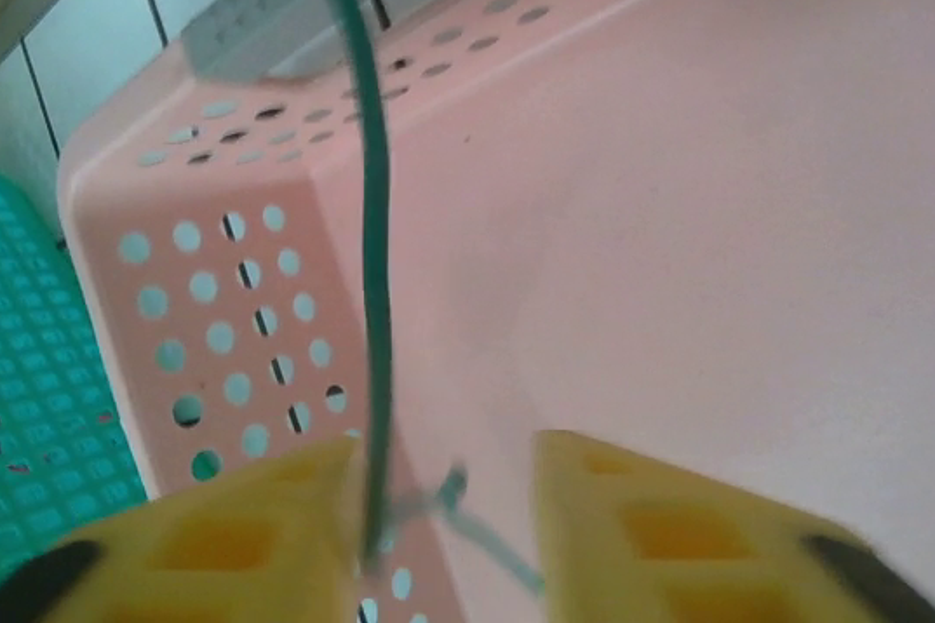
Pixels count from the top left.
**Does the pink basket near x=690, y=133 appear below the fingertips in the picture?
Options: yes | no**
no

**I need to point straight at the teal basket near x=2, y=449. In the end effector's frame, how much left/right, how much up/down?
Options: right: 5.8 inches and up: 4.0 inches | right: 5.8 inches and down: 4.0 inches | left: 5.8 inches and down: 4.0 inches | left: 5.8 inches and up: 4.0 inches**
left: 5.8 inches and down: 4.0 inches

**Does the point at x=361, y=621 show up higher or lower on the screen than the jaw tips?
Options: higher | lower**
lower

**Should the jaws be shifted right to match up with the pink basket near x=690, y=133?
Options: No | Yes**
Yes

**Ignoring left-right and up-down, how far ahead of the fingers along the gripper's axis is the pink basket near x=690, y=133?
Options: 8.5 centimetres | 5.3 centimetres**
8.5 centimetres

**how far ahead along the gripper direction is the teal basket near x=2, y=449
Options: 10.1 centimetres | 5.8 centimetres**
10.1 centimetres

